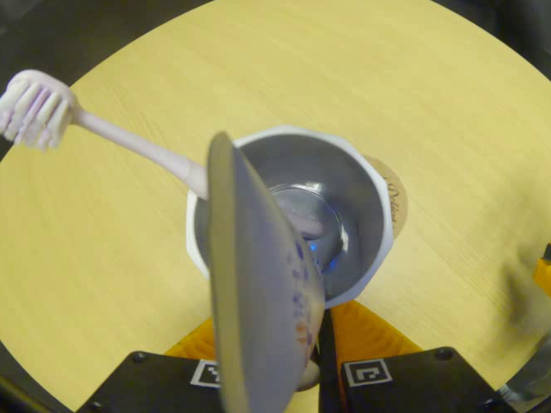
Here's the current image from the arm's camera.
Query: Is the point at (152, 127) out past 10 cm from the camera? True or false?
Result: True.
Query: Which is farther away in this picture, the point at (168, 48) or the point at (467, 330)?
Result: point at (168, 48)
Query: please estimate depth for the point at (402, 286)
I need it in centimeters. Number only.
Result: 21.9
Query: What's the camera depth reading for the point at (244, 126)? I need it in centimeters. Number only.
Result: 26.9
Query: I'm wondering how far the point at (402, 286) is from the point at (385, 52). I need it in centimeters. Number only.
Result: 33.4
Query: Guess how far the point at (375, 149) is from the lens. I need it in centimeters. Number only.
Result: 25.1
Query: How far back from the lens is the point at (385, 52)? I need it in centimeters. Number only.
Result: 27.8
